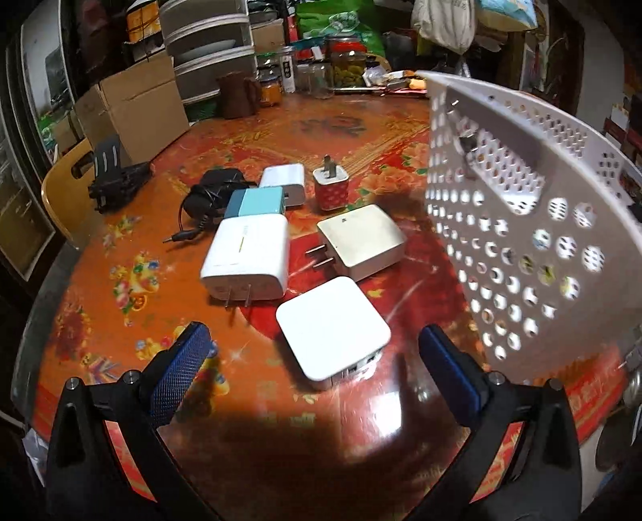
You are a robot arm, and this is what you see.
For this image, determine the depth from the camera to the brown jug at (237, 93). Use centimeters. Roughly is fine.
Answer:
Maybe 44 centimeters.
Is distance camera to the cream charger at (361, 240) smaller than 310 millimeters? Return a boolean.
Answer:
True
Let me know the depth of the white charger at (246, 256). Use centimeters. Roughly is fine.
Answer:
Somewhere near 15 centimeters.
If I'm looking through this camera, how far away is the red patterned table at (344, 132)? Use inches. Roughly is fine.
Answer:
Somewhere near 14 inches.
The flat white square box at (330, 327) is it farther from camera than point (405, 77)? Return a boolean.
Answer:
False
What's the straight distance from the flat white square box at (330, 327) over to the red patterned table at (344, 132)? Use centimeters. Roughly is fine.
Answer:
Close to 33 centimeters.
